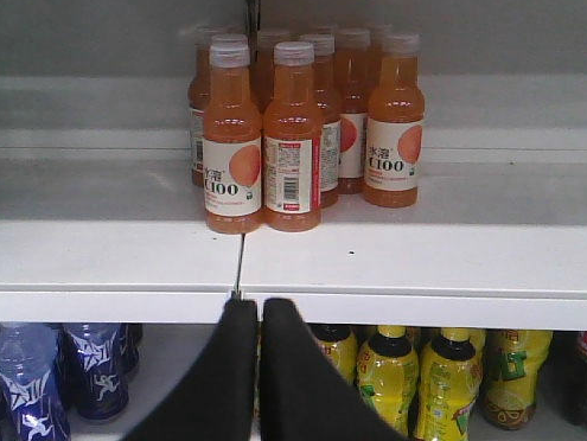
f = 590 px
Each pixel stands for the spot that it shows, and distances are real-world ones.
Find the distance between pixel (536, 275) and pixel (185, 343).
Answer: Pixel (536, 275) and pixel (185, 343) sit about 56.1 centimetres from each other.
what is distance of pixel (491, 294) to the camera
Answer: From the lens, pixel (491, 294) is about 54.8 centimetres away.
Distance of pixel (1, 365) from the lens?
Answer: In this image, the depth of pixel (1, 365) is roughly 65.6 centimetres.
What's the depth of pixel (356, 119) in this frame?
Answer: Pixel (356, 119) is at a depth of 69.6 centimetres.
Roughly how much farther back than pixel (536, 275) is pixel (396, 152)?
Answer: The depth of pixel (396, 152) exceeds that of pixel (536, 275) by 10.4 centimetres.
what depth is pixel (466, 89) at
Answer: The camera depth at pixel (466, 89) is 81.5 centimetres.
